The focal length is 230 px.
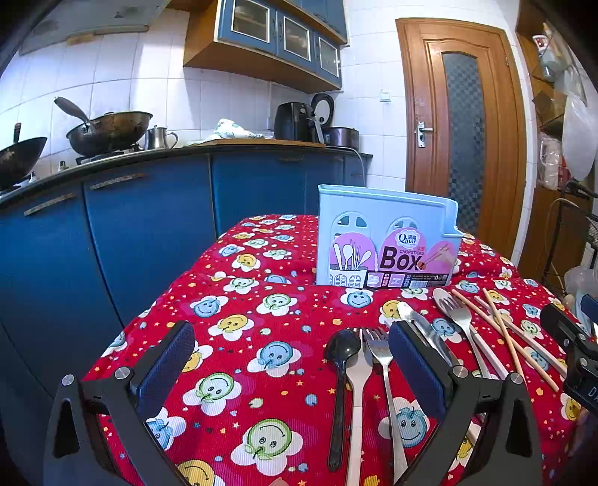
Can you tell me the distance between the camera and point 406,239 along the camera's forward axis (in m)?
0.23

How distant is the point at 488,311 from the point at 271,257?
303mm

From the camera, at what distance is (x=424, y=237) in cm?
23.2

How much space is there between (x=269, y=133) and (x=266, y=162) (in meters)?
0.76

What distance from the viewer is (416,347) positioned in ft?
0.27

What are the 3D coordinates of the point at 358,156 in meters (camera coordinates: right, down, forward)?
(0.406, -0.632, 1.324)

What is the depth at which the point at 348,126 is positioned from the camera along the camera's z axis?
4.891 feet

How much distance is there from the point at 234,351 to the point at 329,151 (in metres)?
1.11

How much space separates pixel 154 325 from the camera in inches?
7.42

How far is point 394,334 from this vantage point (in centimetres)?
10.2

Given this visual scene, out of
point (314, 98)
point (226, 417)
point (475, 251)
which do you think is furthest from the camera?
point (314, 98)

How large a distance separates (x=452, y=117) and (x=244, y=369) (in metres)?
1.65

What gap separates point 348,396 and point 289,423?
4.3 centimetres

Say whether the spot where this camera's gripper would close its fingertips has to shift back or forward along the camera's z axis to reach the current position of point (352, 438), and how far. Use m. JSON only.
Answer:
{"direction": "back", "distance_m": 0.032}

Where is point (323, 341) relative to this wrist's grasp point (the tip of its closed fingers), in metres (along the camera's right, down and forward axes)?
(0.025, 0.037, 0.053)

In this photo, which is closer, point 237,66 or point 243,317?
point 243,317

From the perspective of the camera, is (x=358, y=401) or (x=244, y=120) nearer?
(x=358, y=401)

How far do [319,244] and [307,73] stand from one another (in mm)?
1389

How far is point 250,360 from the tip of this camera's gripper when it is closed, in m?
0.07

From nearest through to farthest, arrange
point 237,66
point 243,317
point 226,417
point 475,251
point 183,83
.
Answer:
1. point 226,417
2. point 243,317
3. point 475,251
4. point 183,83
5. point 237,66

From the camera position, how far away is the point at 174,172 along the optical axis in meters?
0.54

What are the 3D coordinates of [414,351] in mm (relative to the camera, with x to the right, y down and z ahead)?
(50, 39, 80)

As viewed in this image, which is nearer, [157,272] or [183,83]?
[157,272]

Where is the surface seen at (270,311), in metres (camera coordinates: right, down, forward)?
(-0.023, 0.055, 0.222)

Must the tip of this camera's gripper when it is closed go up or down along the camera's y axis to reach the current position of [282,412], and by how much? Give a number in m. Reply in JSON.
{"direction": "down", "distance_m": 0.064}

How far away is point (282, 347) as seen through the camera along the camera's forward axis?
0.18 meters

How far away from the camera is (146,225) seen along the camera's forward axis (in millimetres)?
512
